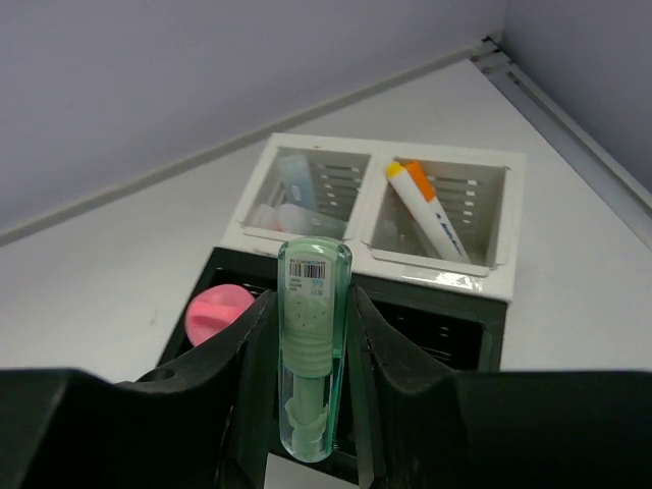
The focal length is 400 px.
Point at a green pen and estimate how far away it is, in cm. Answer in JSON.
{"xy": [313, 264], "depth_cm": 13.3}
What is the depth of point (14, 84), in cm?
41.0
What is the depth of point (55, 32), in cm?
38.6
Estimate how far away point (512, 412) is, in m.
0.03
